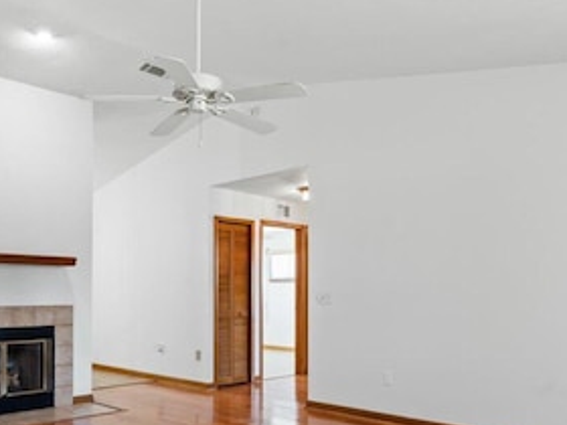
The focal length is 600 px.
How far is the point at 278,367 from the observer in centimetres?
893

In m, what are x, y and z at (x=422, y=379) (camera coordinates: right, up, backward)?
(1.20, -1.47, -5.17)

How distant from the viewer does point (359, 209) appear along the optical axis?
227 inches

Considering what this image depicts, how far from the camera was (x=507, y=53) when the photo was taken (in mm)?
4646

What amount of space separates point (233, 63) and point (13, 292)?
289cm

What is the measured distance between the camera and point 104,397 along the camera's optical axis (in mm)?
6169

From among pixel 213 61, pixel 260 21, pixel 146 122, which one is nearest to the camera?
pixel 260 21

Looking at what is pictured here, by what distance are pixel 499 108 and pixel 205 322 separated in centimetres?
396

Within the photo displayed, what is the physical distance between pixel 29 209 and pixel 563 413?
4.91 meters

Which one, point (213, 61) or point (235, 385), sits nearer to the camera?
point (213, 61)

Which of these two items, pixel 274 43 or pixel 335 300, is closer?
pixel 274 43

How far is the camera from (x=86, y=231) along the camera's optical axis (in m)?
6.01

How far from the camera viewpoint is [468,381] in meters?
4.92

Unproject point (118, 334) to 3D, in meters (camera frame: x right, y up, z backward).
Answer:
(-2.32, -1.73, -8.11)

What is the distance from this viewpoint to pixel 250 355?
7.55 meters

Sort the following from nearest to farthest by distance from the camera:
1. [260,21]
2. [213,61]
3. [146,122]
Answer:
[260,21], [213,61], [146,122]

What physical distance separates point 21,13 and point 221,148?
3.08m

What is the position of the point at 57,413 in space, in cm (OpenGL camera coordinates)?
(-211, -187, -527)

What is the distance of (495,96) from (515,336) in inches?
76.0

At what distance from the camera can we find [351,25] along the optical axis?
14.1 ft

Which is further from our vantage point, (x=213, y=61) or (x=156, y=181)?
(x=156, y=181)

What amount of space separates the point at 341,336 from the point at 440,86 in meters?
2.42

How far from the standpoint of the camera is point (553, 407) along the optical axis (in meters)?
4.49
